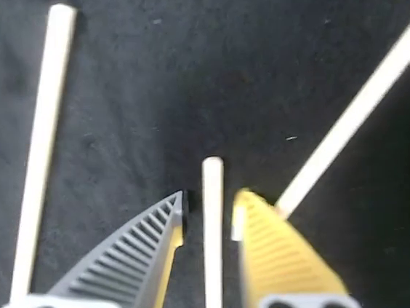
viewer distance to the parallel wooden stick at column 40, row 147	11 cm
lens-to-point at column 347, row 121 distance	11 cm
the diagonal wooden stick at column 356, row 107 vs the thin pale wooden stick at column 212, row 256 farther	the thin pale wooden stick
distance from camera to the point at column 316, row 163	11 cm
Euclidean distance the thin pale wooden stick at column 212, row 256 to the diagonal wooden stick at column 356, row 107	8 cm
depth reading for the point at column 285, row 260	9 cm
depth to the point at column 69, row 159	12 cm
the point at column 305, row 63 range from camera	10 cm
